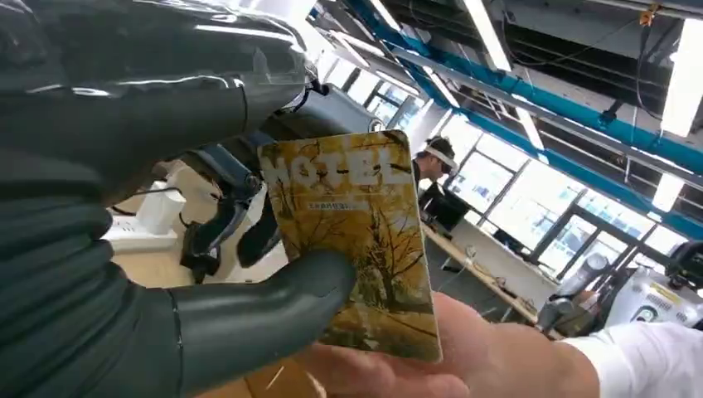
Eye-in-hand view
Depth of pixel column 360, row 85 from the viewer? 456 cm
